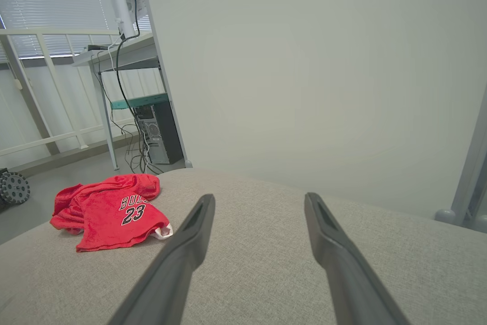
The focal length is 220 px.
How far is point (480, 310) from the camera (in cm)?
16.9
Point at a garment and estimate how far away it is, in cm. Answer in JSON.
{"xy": [110, 212], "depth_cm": 34.3}
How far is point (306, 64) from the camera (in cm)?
58.2
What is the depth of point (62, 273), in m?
0.26
